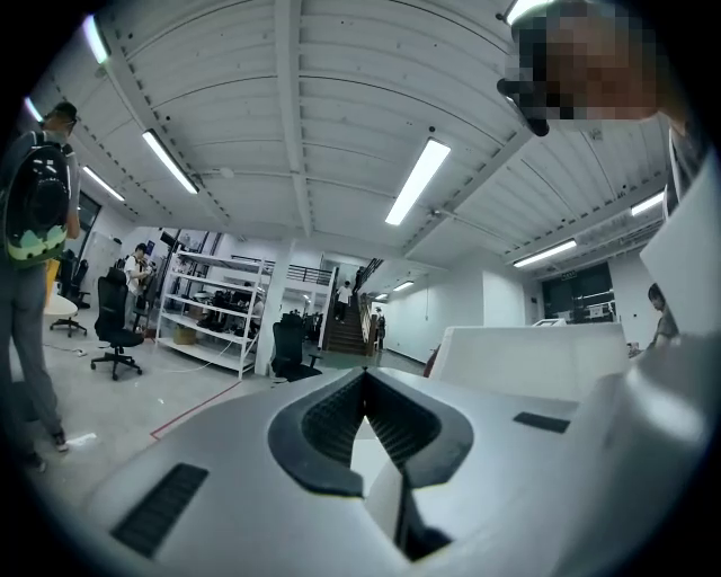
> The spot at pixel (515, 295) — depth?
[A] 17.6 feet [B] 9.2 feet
B
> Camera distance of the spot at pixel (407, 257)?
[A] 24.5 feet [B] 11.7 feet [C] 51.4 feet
B
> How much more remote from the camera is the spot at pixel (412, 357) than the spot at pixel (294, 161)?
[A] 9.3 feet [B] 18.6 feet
A
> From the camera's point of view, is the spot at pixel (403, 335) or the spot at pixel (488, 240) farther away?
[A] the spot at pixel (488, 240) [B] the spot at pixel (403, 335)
B
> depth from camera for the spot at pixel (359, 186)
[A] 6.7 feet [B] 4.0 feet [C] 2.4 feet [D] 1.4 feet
A
